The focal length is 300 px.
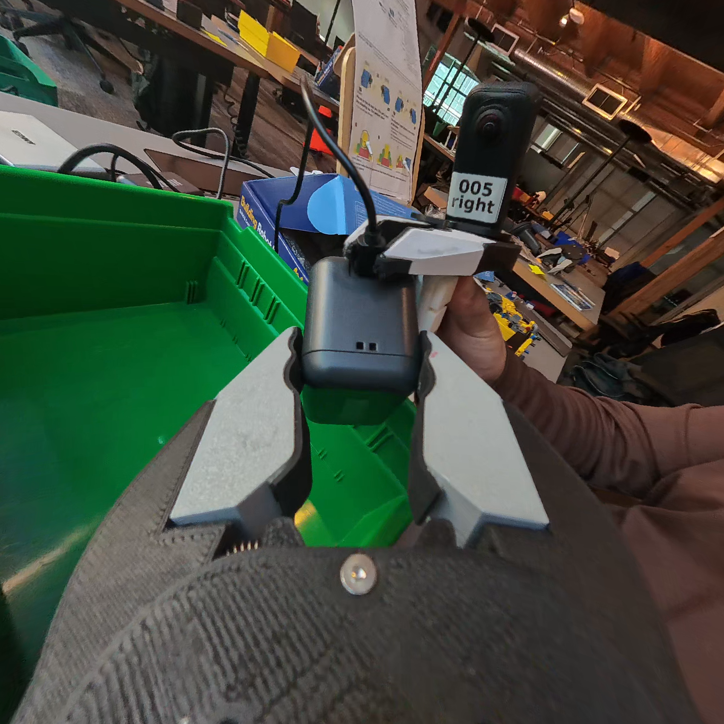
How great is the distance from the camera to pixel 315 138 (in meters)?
3.361

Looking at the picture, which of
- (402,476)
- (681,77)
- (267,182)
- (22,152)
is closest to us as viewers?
(402,476)

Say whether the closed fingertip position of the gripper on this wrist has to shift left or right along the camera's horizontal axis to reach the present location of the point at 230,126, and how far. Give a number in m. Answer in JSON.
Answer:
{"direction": "left", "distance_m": 1.158}

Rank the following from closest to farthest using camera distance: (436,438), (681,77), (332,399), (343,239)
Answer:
(436,438), (332,399), (343,239), (681,77)

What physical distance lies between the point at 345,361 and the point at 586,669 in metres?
0.091

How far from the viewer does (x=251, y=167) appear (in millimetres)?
625

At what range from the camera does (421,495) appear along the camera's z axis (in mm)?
74

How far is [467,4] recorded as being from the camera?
490.2 cm

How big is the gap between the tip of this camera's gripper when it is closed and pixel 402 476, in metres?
0.119

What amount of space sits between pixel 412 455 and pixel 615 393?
1541 mm

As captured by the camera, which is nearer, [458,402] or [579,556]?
[579,556]

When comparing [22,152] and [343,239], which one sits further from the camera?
[343,239]

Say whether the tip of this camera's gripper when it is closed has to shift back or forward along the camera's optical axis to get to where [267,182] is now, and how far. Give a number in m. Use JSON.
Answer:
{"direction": "forward", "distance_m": 0.232}

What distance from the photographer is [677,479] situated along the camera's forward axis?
301 millimetres

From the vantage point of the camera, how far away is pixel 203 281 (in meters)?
0.297

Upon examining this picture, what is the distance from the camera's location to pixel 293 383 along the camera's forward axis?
105 millimetres

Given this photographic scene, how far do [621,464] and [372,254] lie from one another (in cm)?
39.1

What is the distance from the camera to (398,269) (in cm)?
12.2

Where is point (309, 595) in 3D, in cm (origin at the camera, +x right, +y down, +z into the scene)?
(-0.8, 3.6, 4.7)

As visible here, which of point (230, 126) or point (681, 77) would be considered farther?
point (681, 77)

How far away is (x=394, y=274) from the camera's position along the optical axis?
0.131 metres

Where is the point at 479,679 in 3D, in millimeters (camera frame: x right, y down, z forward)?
(15, 41, 40)

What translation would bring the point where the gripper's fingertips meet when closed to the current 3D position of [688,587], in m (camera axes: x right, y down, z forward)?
(0.245, 0.184, 0.075)

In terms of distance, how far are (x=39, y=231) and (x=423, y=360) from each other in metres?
0.254

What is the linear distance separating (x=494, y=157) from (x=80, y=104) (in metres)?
2.705

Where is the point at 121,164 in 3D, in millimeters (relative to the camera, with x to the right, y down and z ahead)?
(-322, -264, 407)

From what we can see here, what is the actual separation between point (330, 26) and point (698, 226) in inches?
244.04
